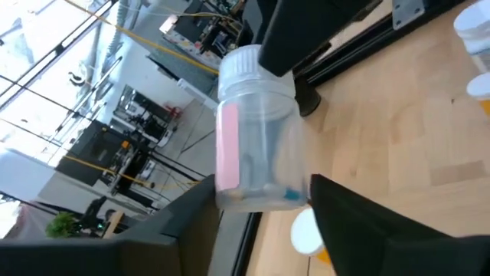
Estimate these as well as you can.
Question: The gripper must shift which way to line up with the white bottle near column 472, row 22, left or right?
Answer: right

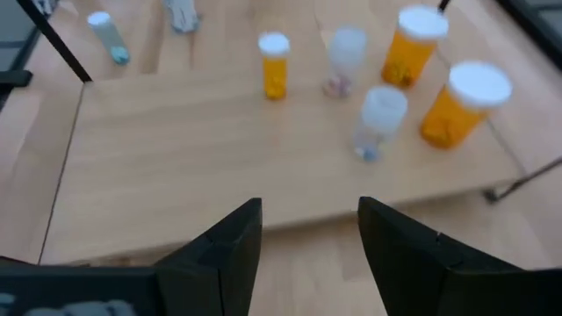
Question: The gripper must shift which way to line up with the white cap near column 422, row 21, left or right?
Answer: right

